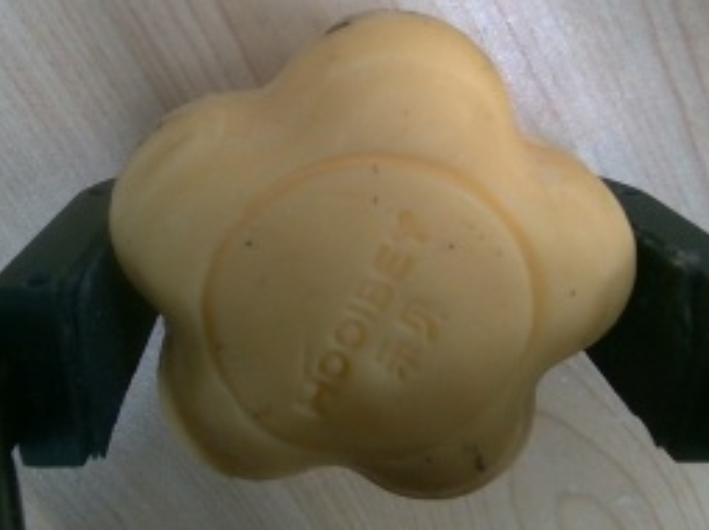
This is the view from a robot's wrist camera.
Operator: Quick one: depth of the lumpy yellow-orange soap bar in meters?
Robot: 0.060
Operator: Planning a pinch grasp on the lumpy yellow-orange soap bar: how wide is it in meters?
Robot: 0.051
